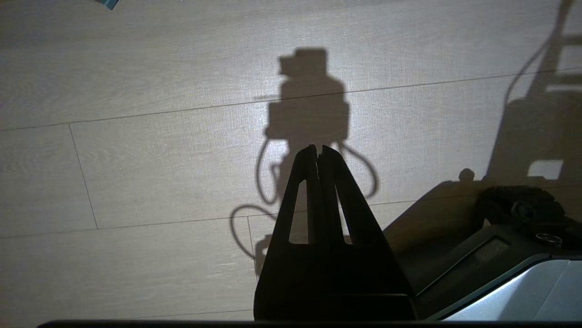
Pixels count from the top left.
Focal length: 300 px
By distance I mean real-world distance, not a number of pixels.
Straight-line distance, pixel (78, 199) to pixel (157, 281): 21.2 cm.
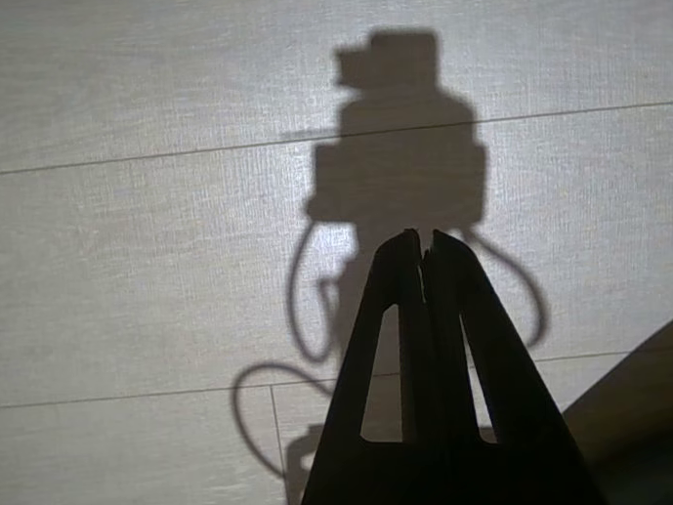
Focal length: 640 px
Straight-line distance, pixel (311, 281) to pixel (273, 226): 5.4 cm.
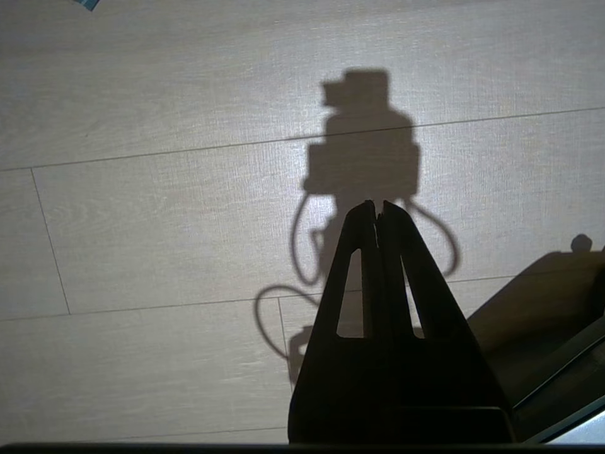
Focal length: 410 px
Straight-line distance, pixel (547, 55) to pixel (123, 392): 70.2 cm.
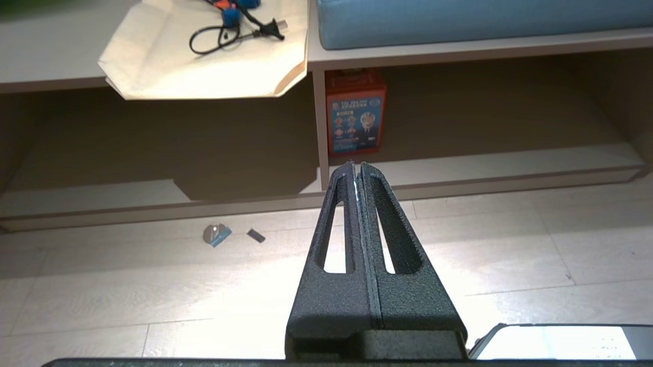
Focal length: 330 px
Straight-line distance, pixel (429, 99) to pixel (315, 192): 45.1 cm.
